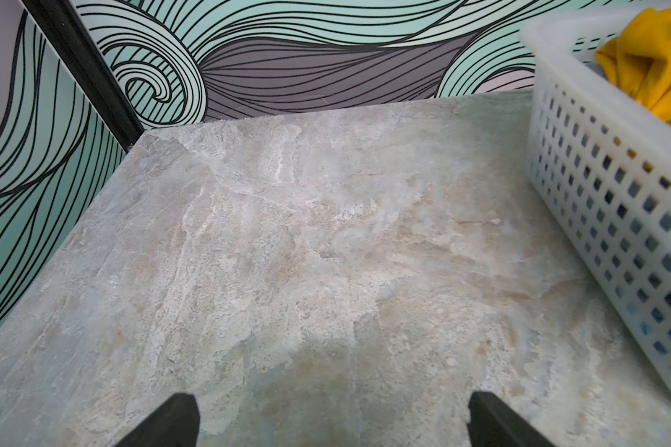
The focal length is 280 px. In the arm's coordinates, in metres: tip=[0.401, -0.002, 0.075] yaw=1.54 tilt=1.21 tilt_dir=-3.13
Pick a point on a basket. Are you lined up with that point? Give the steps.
Basket: at (614, 217)
Where the gripper would land if it went straight down: (347, 440)
Error right in the picture ~ 0.147 m
Error up in the picture ~ 0.081 m
Picture right, in the arm's axes = (cos(yaw), sin(yaw)) = (cos(1.54), sin(1.54)) = (0.031, 1.000)
Picture up, in the arm's axes = (-sin(yaw), cos(yaw)) = (-1.000, 0.031)
Move = error right * picture right + error up * picture up = 0.147 * (0.031, 1.000) + 0.081 * (-1.000, 0.031) = (-0.076, 0.150) m
Target = tip + move = (0.401, -0.002) + (-0.076, 0.150) = (0.325, 0.148) m
Length of the move = sqrt((-0.076)**2 + 0.150**2) = 0.168 m
Lined up (within 0.02 m)? 0.168 >= 0.02, so no
